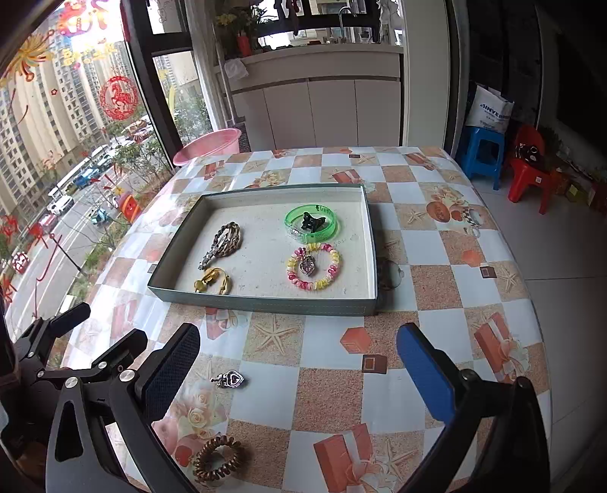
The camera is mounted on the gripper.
> Is the gap between the camera and the spot at 200,213 smaller than 100 centimetres? Answer yes or no.
Yes.
> does the spot at 477,239 sit further than 40 centimetres away from the lens
Answer yes or no.
No.
> What is the distance between the camera and the spot at 175,151, in centimeters?
Somewhere near 110 centimetres.
